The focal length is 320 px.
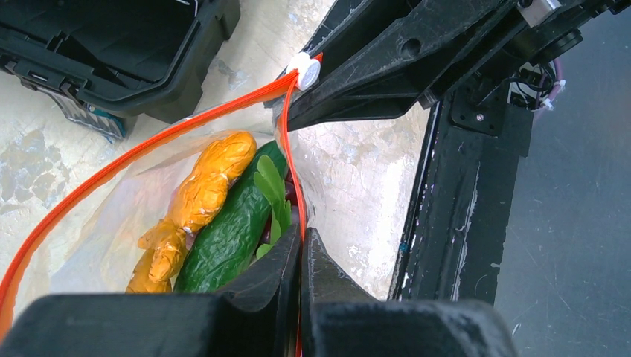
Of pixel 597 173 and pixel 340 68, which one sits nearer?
pixel 340 68

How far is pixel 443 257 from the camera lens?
1.247ft

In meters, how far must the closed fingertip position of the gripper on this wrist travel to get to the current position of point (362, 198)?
0.247

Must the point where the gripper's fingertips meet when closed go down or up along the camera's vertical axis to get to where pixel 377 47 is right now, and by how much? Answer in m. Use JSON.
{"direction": "up", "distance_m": 0.083}

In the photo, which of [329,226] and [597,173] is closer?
[329,226]

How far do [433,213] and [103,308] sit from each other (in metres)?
0.392

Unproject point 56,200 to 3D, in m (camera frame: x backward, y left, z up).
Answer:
(-0.348, 0.289, -0.022)

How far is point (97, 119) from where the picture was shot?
0.342 m

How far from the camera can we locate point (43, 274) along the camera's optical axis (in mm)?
334

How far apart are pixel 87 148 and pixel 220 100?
15.8 centimetres

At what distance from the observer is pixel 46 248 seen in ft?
1.109

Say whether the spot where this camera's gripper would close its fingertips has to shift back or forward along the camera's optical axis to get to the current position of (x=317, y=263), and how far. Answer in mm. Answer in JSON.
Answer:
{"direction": "back", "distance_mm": 51}

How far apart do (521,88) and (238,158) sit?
405 mm

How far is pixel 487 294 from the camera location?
0.375 m

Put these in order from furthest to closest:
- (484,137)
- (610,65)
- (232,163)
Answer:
(610,65), (484,137), (232,163)

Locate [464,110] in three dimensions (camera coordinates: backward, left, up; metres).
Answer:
(-0.409, -0.186, 0.089)

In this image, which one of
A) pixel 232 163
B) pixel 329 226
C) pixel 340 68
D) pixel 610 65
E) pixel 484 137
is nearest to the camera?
pixel 340 68

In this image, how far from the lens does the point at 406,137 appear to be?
1.336 feet

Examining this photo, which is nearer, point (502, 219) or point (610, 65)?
point (502, 219)

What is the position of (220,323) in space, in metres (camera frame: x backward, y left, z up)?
(-0.037, 0.011, -0.017)

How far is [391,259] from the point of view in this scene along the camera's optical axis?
14.91 inches

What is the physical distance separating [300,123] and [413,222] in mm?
258

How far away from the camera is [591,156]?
1.387ft

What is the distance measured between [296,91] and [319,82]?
1.3 centimetres

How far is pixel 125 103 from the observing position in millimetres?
270

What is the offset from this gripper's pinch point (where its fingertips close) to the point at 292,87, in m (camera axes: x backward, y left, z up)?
(0.001, 0.005, 0.067)

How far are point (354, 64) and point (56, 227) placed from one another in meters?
0.373
